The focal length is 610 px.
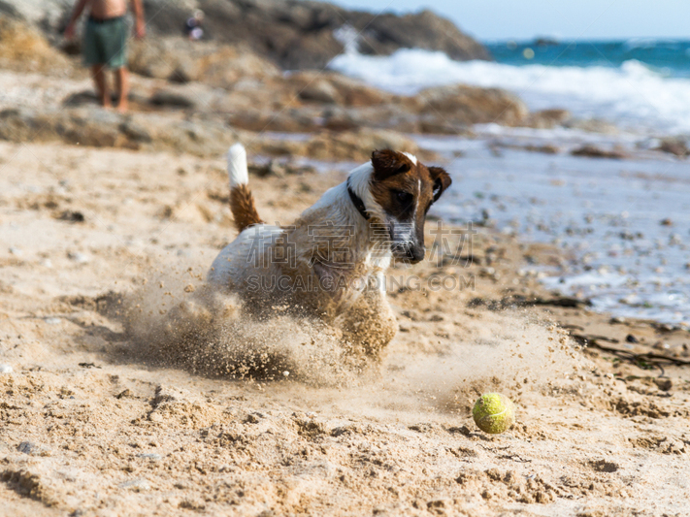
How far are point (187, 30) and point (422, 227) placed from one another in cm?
3787

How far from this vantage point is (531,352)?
4597 mm

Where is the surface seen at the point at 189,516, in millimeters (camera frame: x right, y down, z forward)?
(-656, 1092, 2606)

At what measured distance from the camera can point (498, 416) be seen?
3612 millimetres

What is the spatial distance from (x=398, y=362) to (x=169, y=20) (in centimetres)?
3912

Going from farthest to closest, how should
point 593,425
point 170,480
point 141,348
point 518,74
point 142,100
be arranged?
1. point 518,74
2. point 142,100
3. point 141,348
4. point 593,425
5. point 170,480

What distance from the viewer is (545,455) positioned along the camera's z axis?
3.39 m

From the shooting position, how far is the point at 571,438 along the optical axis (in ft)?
12.0

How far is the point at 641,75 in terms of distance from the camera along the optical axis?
3422 cm

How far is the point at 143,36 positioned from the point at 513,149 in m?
9.59

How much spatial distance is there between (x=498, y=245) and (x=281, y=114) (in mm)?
11378

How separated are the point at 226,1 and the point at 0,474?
1737 inches

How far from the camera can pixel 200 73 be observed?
80.0ft

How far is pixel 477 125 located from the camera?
68.9 ft

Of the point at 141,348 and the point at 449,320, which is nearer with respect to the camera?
the point at 141,348

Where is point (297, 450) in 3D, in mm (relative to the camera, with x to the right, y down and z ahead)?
(-249, 1008, 3217)

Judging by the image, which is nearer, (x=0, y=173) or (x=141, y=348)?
(x=141, y=348)

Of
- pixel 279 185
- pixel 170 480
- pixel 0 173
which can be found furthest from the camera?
pixel 279 185

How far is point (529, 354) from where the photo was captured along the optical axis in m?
4.59

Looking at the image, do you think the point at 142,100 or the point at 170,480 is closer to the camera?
the point at 170,480

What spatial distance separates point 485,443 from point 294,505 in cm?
131

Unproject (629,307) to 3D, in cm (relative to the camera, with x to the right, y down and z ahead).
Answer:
(296, 51, 629)

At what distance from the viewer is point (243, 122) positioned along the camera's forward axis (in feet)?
56.1
